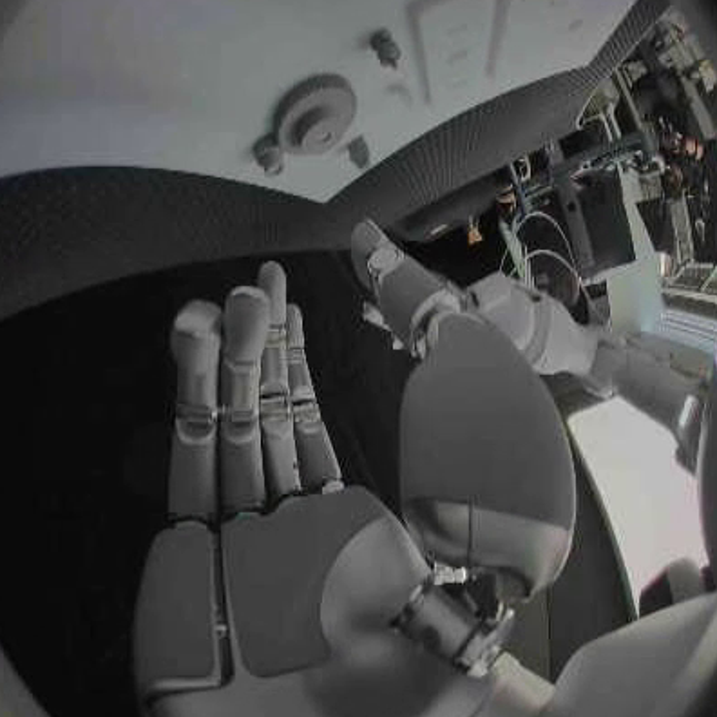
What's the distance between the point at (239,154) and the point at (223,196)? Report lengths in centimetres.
5.0 centimeters
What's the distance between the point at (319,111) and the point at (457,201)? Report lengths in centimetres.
129.8 centimeters
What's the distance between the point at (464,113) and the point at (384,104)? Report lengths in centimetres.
12.8 centimeters
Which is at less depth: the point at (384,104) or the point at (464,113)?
the point at (384,104)
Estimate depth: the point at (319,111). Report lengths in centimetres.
12.1 centimeters
